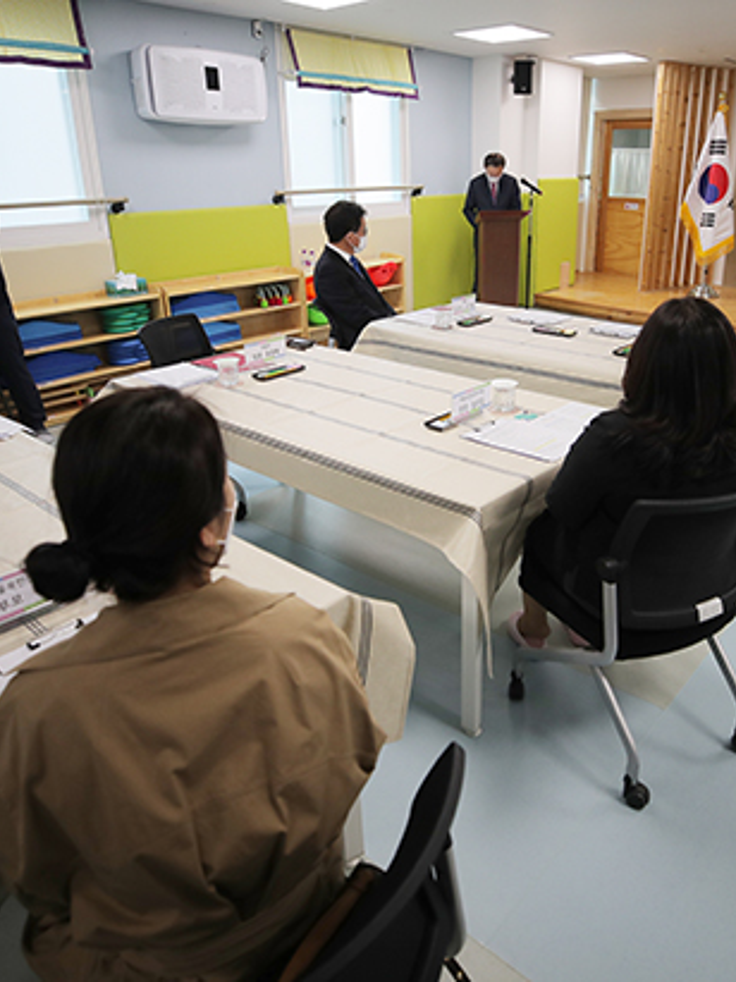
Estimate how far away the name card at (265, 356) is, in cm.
305.5
